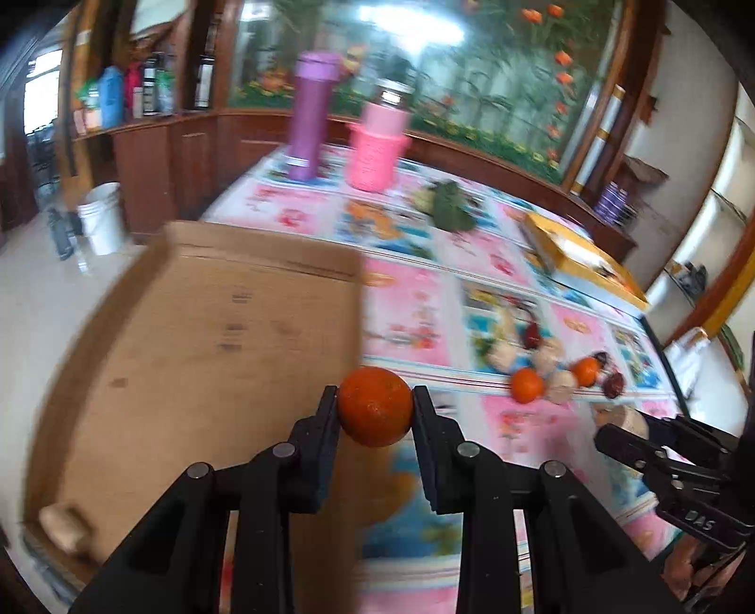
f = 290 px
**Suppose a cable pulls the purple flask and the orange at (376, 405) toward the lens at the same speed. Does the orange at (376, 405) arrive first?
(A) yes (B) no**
A

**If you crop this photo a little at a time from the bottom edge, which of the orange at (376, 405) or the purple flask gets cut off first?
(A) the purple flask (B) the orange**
B

